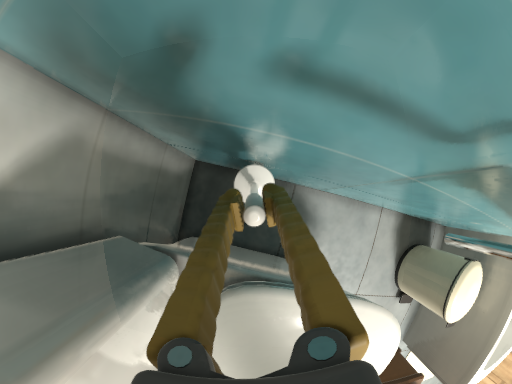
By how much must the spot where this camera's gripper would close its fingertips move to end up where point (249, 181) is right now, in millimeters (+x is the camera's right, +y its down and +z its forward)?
(-11, -37, 208)

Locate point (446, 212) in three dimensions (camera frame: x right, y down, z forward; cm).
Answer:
(53.6, 5.8, 37.3)

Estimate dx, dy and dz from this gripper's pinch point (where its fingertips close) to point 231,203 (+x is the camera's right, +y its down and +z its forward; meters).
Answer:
(-0.021, -0.002, -0.036)

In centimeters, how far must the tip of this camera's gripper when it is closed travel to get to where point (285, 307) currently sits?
18.3

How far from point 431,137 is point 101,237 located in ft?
1.664

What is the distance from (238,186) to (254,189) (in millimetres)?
115

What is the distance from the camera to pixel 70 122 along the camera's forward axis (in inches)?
7.17

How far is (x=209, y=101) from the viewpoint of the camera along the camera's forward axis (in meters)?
0.179

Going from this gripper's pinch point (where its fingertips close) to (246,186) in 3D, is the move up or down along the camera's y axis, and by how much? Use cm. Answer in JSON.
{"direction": "up", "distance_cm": 2.6}

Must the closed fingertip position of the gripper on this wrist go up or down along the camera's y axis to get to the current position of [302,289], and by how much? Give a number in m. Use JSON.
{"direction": "down", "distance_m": 0.030}

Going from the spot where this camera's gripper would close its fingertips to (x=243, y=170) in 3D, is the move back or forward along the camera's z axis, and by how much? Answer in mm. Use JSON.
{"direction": "forward", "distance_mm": 209}

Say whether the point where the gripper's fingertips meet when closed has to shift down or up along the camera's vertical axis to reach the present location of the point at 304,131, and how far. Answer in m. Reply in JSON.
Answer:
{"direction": "up", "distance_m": 0.079}

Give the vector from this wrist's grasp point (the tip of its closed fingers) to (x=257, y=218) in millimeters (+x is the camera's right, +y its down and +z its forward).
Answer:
(5, 13, -31)

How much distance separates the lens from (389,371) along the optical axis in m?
0.471

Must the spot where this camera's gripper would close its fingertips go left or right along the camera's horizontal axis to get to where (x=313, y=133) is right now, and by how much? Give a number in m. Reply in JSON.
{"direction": "right", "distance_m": 0.065}

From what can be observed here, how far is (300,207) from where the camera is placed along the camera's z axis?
2.410 ft

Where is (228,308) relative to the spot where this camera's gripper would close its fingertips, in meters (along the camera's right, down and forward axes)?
(-0.041, 0.174, 0.047)

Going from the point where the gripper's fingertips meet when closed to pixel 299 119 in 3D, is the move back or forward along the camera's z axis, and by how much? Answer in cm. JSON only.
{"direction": "back", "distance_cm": 5.8}

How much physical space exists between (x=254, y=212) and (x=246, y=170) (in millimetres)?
251

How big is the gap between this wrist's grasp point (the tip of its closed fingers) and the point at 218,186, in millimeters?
532
